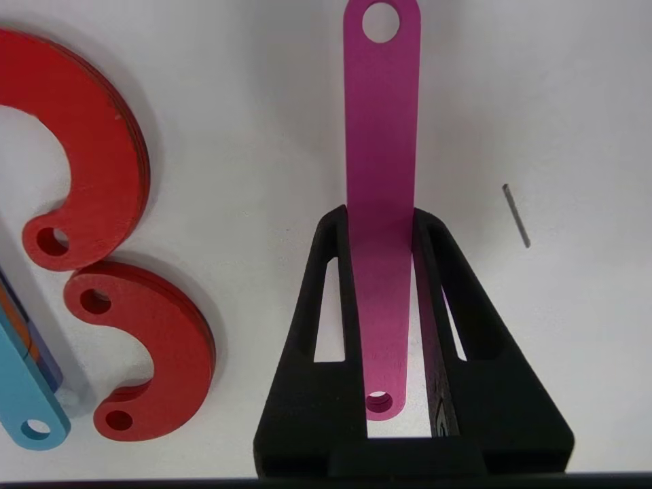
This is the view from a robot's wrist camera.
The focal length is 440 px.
- larger camera distance the surface at <250, 262> or the surface at <422, 219>: surface at <250, 262>
- the pink strip at <382, 169> depth (from camera) (m): 0.113
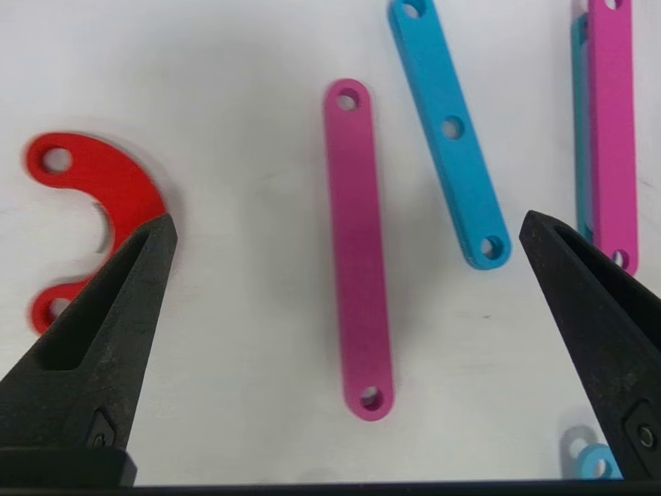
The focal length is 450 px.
- the surface at <578, 324> depth (from camera) (m): 0.097
